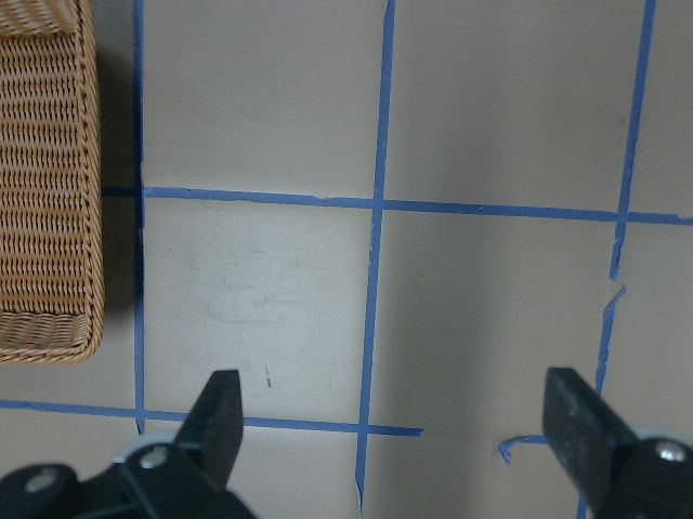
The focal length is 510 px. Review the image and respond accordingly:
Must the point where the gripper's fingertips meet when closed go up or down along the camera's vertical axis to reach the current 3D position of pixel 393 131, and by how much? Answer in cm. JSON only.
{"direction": "up", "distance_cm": 16.0}

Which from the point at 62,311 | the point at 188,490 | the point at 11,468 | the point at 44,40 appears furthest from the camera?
the point at 11,468

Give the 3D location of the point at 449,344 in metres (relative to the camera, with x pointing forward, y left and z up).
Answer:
(0.516, -0.096, -0.088)

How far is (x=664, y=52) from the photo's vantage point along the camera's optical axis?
1.540 ft

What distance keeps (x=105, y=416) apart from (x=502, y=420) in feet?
1.375

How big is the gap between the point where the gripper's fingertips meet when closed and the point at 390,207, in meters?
0.349

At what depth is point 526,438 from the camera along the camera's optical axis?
0.530 m

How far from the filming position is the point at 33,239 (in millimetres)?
499

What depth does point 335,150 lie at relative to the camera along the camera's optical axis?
1.605 feet

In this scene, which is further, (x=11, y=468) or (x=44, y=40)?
(x=11, y=468)

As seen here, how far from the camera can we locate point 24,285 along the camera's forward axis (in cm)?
50.7

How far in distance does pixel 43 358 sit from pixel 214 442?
0.429 m

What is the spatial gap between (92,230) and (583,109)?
46.2 centimetres

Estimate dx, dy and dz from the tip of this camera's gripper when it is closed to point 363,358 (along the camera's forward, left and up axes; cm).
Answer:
(36.1, 0.3, -6.5)

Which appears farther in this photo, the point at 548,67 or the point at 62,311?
the point at 62,311

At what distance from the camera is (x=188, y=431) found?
0.363ft

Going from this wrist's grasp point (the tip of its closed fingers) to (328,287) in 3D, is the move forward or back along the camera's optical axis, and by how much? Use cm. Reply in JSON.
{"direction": "forward", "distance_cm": 35.1}

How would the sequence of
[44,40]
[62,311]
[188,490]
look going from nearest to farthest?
[188,490], [44,40], [62,311]

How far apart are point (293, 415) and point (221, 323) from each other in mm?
123

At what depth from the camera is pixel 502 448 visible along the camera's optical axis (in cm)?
53.2

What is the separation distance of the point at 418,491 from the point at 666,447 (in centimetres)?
49.1

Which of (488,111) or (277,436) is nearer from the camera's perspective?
(488,111)

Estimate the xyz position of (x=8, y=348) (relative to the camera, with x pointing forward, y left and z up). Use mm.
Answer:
(466, 321, -84)

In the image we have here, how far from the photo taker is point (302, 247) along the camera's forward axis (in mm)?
504

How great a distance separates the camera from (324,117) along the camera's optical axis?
0.485 metres

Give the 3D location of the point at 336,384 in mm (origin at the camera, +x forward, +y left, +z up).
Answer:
(525, 20, -131)
